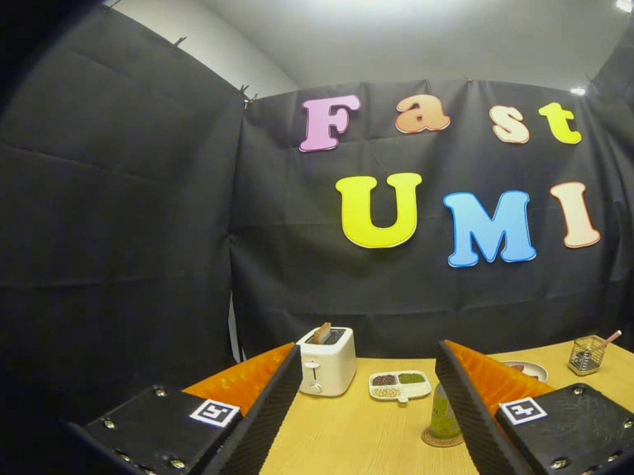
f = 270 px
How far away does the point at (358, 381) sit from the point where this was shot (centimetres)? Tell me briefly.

Depth: 64.3 centimetres.

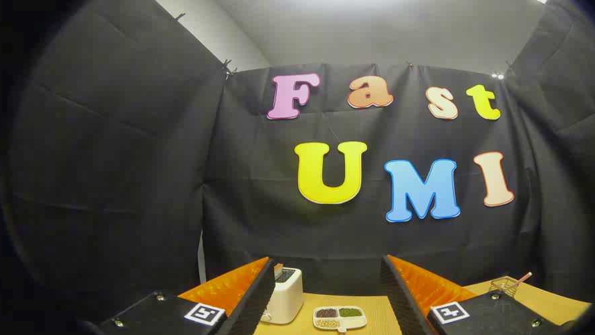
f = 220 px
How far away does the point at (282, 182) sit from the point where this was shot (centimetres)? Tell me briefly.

Depth: 90.9 centimetres.

